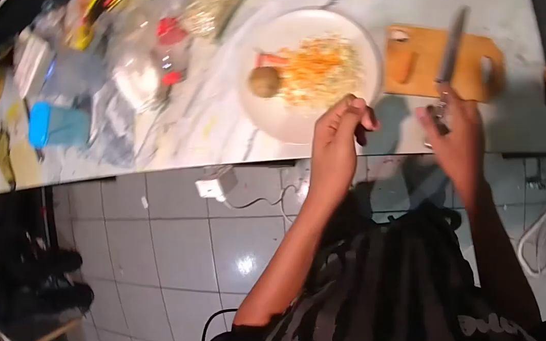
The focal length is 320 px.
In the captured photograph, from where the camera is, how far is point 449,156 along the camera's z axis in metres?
0.390

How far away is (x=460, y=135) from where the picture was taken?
38.9 centimetres

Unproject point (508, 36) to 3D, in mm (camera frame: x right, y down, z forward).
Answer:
(447, -288, 460)

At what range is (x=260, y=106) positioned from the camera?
577 mm

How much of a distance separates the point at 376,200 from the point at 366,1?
38.88 inches

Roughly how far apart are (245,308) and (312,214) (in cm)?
16.7

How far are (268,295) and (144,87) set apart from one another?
1.512ft

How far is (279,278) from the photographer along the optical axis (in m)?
0.370

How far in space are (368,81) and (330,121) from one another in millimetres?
230

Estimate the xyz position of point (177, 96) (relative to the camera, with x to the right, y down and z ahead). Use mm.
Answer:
(-208, -155, 639)

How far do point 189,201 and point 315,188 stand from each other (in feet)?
4.558

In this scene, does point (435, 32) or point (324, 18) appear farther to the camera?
point (324, 18)

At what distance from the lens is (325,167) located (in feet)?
1.084

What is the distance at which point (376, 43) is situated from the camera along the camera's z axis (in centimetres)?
52.2

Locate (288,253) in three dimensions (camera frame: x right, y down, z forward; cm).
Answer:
(1.7, 9.8, 36.6)

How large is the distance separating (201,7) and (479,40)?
21.20 inches

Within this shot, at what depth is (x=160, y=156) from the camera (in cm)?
65.0

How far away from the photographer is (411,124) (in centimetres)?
51.0

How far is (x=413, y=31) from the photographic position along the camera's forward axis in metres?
0.501
